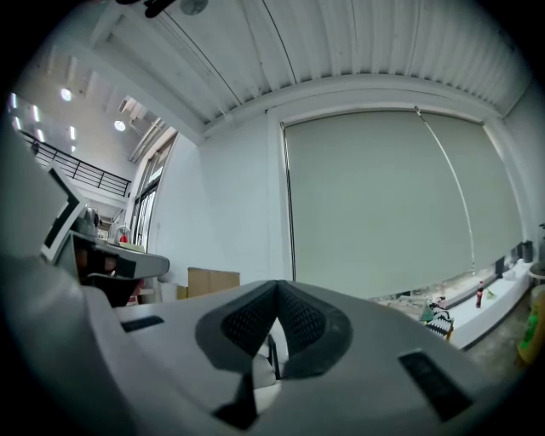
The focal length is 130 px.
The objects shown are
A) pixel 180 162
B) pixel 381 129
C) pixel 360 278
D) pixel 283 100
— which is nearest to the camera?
pixel 360 278

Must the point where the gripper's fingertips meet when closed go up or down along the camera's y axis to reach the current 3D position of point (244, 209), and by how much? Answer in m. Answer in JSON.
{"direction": "up", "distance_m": 0.123}

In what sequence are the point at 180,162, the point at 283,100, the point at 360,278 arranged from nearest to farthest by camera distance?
1. the point at 360,278
2. the point at 283,100
3. the point at 180,162

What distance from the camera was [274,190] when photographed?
0.963 m

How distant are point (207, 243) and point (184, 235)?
1.393 ft

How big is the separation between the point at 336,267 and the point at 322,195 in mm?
585

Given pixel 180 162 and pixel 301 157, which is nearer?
pixel 301 157

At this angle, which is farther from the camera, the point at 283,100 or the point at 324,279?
the point at 283,100

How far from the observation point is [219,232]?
108.0cm

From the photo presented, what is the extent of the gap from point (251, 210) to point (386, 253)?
3.537ft

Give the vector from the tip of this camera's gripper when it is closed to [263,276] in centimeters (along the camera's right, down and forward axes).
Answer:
(-7.4, 35.5, 73.8)

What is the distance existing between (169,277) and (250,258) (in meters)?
1.239

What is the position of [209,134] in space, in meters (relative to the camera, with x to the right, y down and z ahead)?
(-0.920, -1.167, 1.518)

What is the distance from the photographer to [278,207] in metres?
0.917

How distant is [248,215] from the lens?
39.71 inches

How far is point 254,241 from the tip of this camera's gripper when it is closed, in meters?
0.854

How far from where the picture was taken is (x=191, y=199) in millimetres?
1359

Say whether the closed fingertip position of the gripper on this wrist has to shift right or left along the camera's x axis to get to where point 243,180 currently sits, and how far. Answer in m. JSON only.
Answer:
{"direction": "left", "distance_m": 0.283}

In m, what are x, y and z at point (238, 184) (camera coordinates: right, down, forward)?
(-0.330, -0.302, 1.125)

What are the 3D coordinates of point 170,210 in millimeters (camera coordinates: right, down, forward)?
(-1466, -96, 1516)

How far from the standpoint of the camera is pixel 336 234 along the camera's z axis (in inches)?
36.33

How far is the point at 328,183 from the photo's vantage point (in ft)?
3.377

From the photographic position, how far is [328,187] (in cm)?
102.1

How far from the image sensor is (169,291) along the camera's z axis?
1.043 meters

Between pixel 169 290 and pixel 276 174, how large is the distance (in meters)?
1.625

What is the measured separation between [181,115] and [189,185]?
961 millimetres

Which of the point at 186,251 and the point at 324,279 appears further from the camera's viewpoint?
the point at 186,251
